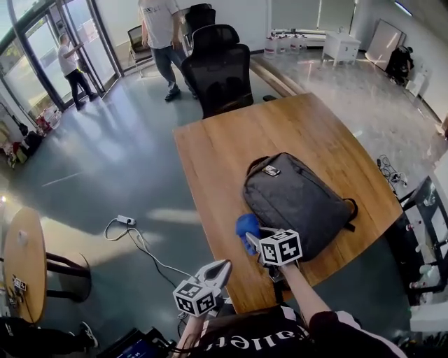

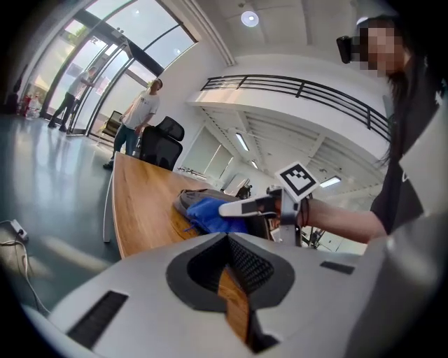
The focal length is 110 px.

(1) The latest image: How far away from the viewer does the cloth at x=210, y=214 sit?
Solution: 199 mm.
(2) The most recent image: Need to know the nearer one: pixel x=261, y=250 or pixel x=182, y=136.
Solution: Pixel x=261, y=250.
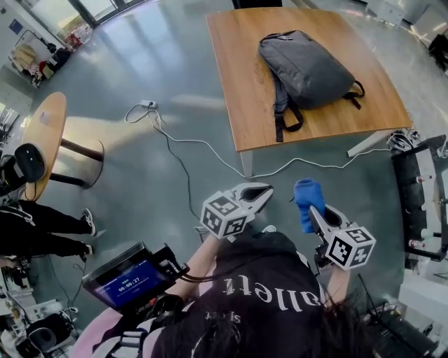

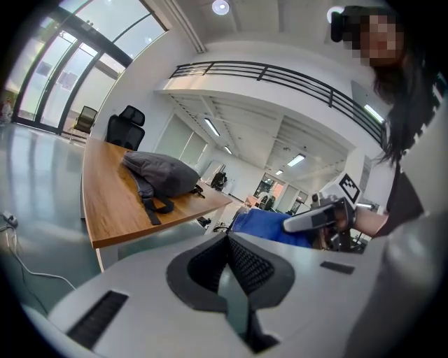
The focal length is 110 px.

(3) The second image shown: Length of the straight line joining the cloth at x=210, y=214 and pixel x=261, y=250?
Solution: 143 mm.
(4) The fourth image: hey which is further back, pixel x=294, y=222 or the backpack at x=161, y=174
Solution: The backpack at x=161, y=174.
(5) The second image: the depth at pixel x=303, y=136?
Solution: 1996 mm.
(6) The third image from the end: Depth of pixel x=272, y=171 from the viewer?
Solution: 4796 mm.
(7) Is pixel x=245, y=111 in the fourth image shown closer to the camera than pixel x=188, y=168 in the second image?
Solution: Yes.
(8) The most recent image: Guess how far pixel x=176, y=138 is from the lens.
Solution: 4296 mm.
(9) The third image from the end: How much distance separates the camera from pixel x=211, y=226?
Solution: 190 mm.
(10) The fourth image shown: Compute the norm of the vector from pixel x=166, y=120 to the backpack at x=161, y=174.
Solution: 4380 mm.
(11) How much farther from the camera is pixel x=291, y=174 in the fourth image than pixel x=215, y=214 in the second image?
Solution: 4396 mm.
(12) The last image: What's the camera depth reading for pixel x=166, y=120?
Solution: 3512 mm.
